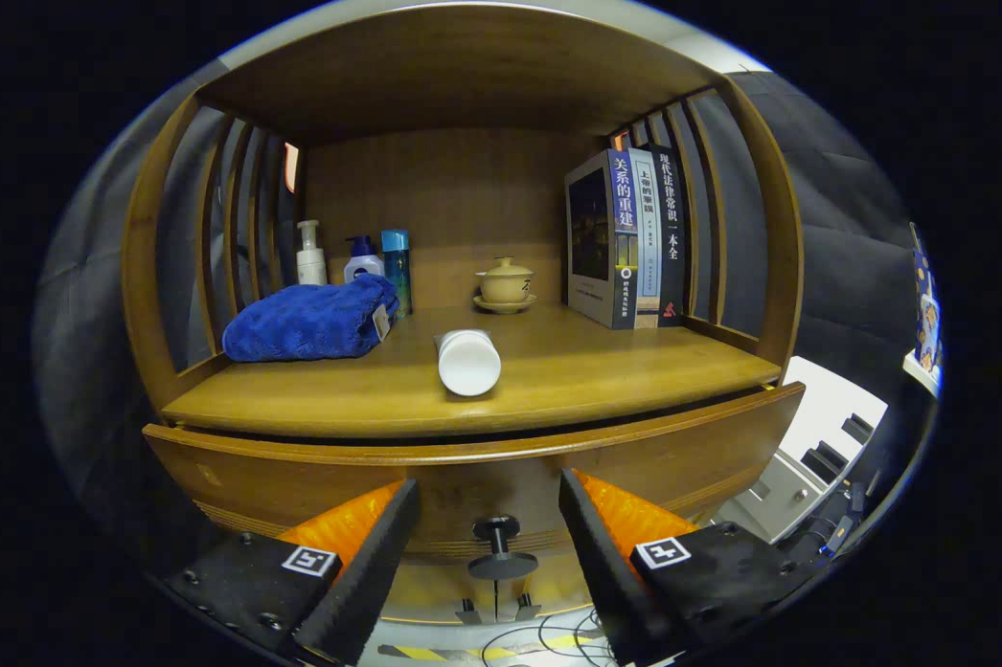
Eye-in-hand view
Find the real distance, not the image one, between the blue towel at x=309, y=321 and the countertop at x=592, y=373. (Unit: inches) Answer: Approximately 9.8 in.
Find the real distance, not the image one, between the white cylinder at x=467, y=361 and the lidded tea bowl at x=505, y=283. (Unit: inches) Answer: Approximately 10.0 in.
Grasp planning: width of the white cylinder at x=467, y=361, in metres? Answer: Approximately 0.038 m.
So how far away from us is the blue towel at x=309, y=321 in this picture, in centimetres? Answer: Approximately 25.7 cm.
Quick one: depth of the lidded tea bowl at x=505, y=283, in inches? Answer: Approximately 16.2 in.
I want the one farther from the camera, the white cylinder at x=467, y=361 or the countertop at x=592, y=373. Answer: The countertop.
